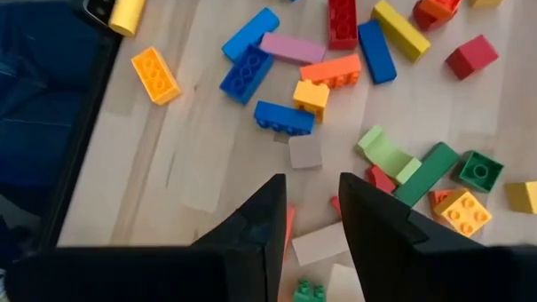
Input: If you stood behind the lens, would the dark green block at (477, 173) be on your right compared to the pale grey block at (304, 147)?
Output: yes
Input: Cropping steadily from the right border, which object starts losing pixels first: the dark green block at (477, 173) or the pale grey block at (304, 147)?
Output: the dark green block
